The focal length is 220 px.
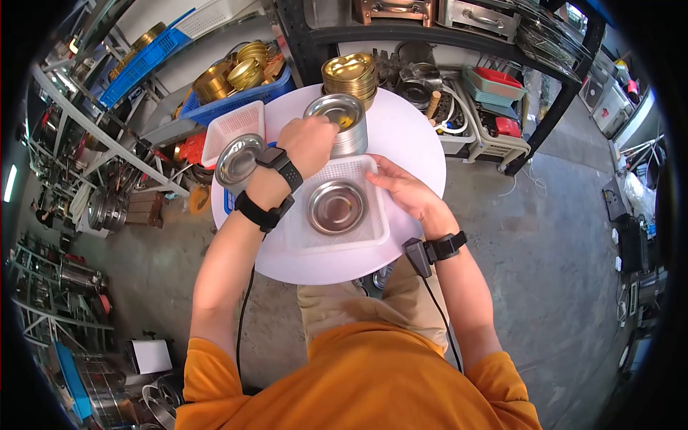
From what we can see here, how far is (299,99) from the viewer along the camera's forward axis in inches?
23.44

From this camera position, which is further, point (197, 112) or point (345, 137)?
point (197, 112)

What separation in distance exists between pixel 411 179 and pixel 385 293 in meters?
0.40

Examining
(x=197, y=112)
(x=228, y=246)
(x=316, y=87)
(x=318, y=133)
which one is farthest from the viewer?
(x=197, y=112)

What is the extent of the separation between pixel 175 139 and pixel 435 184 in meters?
1.33

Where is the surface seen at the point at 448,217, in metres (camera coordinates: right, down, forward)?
(0.172, 0.004, 0.315)

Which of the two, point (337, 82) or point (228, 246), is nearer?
point (228, 246)

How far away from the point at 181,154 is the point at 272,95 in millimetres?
915

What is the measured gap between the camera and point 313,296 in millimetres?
581

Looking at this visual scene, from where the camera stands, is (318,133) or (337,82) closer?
(318,133)

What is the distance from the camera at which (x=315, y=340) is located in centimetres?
51.1

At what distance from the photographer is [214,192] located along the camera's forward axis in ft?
1.65

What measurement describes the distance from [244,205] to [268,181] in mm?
45

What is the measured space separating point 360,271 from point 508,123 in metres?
0.95

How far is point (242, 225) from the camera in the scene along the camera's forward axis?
0.26m

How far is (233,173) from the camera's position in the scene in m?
0.39

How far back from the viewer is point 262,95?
70.7 cm

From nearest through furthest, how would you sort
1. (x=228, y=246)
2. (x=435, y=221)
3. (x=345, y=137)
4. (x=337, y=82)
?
1. (x=228, y=246)
2. (x=435, y=221)
3. (x=345, y=137)
4. (x=337, y=82)

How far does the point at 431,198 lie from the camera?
0.32 m

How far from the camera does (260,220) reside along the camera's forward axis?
0.27 m

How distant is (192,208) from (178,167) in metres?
0.34

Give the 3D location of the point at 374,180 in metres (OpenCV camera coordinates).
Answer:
(0.059, -0.057, 0.358)

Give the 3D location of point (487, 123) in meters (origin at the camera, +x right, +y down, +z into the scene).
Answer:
(0.771, -0.476, 0.871)
